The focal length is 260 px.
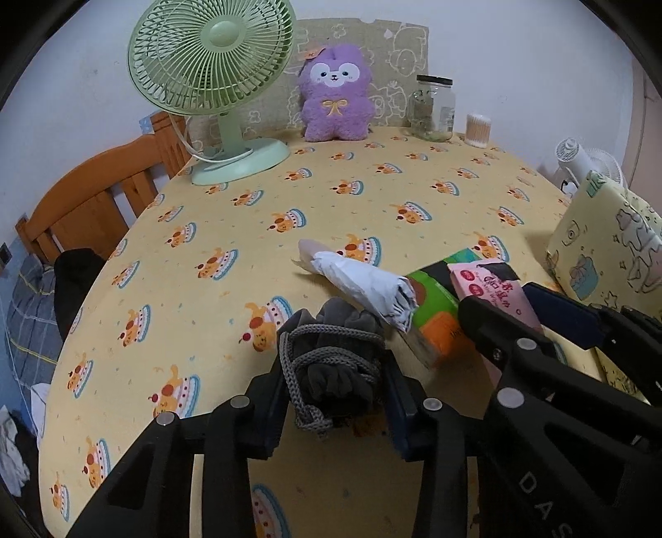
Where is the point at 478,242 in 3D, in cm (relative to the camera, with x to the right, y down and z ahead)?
(12.6, -4.1, 19.4)

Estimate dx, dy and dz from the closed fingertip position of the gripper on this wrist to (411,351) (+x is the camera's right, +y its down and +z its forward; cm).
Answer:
(4.2, -0.1, 0.2)

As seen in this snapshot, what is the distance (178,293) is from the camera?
0.573 feet

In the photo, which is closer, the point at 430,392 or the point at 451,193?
the point at 430,392

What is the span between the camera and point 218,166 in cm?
31.8

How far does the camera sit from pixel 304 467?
0.10 metres

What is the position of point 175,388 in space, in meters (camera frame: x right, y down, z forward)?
(-0.095, 0.059, 0.123)

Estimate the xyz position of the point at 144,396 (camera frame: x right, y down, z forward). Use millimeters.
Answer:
(-120, 67, 117)

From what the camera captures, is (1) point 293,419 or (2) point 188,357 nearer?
(1) point 293,419

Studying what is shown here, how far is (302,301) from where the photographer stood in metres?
0.16

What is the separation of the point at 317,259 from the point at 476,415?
0.401 ft

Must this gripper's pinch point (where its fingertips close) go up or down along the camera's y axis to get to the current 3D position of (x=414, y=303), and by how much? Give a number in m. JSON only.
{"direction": "up", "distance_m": 0.029}

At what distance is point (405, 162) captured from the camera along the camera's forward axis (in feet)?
1.06

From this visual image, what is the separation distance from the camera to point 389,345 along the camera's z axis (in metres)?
0.14

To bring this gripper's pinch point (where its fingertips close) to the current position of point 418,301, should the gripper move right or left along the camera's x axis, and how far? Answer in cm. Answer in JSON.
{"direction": "right", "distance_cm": 4.3}

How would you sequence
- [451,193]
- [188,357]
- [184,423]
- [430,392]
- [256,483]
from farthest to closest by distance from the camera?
[451,193], [188,357], [430,392], [256,483], [184,423]

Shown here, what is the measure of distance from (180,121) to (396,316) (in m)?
0.58

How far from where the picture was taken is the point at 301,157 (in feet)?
1.17

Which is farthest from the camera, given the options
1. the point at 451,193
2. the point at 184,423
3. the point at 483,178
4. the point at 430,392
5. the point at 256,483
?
the point at 483,178

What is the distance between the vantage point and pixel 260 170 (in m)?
0.33

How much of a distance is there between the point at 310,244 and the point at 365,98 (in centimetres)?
39.1

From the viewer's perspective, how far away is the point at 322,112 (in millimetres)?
372

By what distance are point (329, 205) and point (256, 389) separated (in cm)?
19.9

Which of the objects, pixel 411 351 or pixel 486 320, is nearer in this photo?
pixel 486 320

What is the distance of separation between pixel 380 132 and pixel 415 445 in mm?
538

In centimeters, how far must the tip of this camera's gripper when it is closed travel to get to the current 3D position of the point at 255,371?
4.4

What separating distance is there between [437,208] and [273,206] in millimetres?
169
